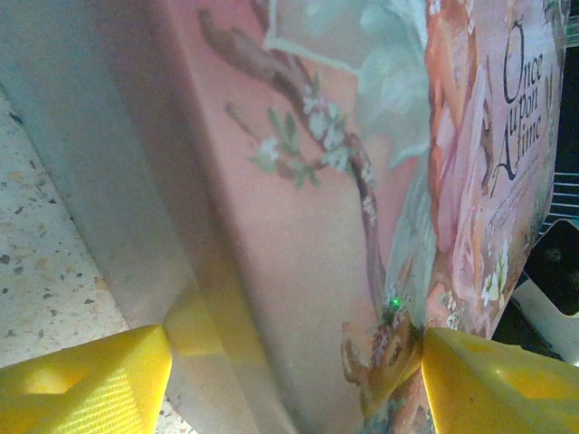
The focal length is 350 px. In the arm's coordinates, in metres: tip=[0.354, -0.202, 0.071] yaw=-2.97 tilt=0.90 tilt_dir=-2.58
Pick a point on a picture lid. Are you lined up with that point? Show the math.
Picture lid: pixel (470, 182)
Where the gripper would land if it went straight down: (294, 345)
Error right in the picture ≈ 0.050 m
Error up in the picture ≈ 0.041 m
Picture right, in the arm's axes = (cos(yaw), sin(yaw)) = (cos(-2.97), sin(-2.97)) = (-0.985, -0.171)
Picture up, in the arm's axes = (-sin(yaw), cos(yaw)) = (0.171, -0.985)
Move = error right · picture right + error up · picture up = 0.050 · (-0.985, -0.171) + 0.041 · (0.171, -0.985) = (-0.042, -0.049) m
Goal = tip + move = (0.354, -0.202) + (-0.042, -0.049) = (0.312, -0.251) m
Distance to move = √((-0.042)² + (-0.049)²) = 0.065 m
Lined up (within 0.02 m)? 0.065 ≥ 0.02, so no
